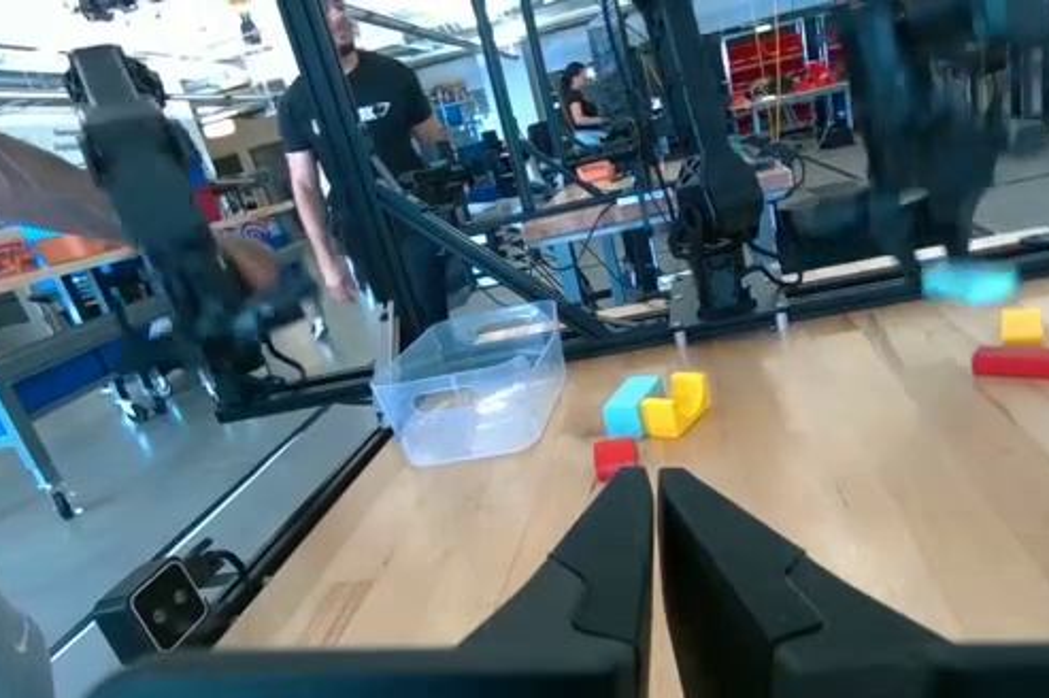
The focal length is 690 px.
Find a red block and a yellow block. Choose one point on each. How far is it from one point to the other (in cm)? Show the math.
Red block: pixel (996, 360), depth: about 51.2 cm
Yellow block: pixel (671, 413), depth: about 53.9 cm
Difference in the image plane: about 24.4 cm
Depth difference = 53.9 - 51.2 = 2.7 cm
Total distance = sqrt(difference in the image plane^2 + depth difference^2) = sqrt(24.4^2 + 2.7^2) = 24.5 cm
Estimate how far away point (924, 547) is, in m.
0.358
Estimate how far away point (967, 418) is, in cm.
46.9
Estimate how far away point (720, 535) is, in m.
0.080
